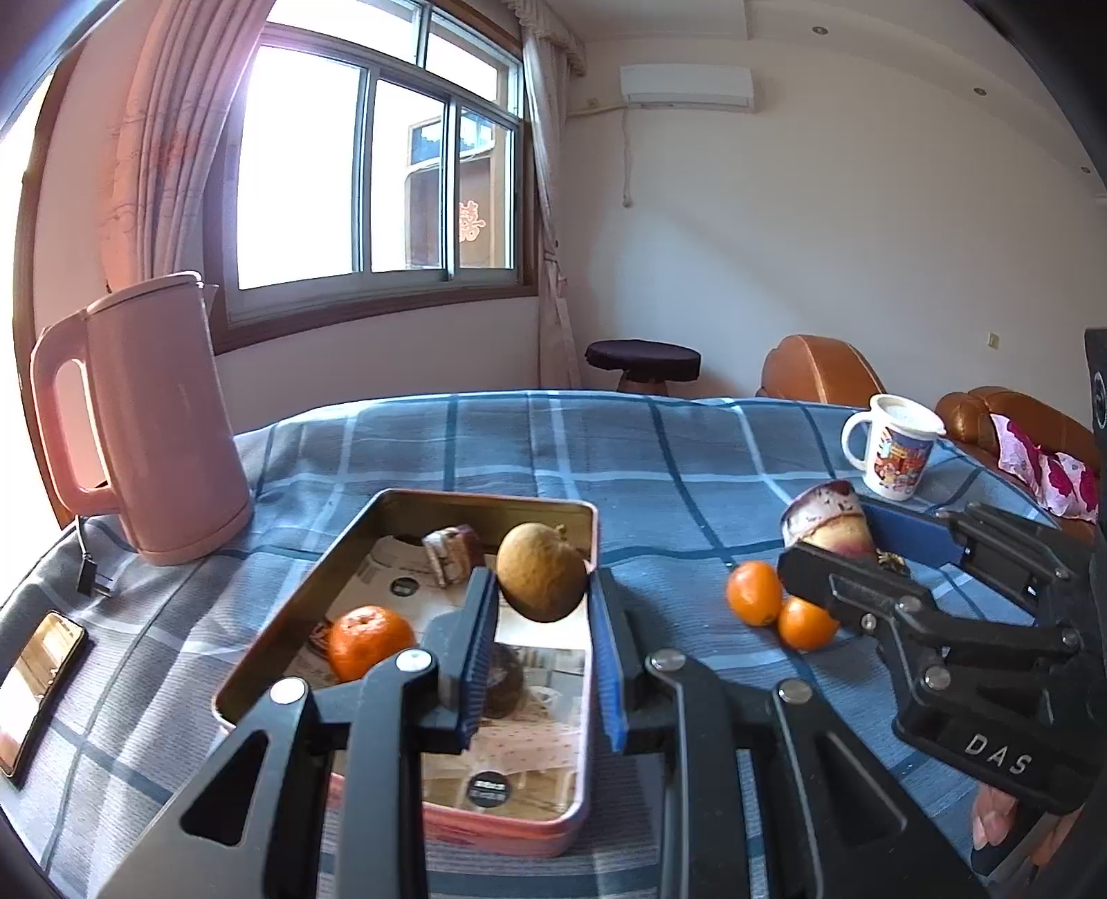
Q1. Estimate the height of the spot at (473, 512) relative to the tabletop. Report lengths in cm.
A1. Its height is 2.9 cm.

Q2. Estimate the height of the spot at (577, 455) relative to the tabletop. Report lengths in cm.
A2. It's 1.7 cm up.

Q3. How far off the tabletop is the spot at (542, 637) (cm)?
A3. Its height is 0.0 cm.

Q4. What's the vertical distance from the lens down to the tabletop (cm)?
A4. It's 18.3 cm up.

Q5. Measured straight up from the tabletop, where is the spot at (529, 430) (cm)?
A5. Its height is 3.0 cm.

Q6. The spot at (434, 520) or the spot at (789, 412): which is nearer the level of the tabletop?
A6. The spot at (434, 520) is lower.

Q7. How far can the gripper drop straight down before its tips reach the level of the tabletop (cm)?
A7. I'd estimate 9.1 cm.

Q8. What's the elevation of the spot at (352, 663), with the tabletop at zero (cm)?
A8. Its height is 2.9 cm.

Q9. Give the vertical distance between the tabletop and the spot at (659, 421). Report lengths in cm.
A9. It's 3.6 cm up.

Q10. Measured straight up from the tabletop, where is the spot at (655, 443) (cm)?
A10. It's 2.2 cm up.

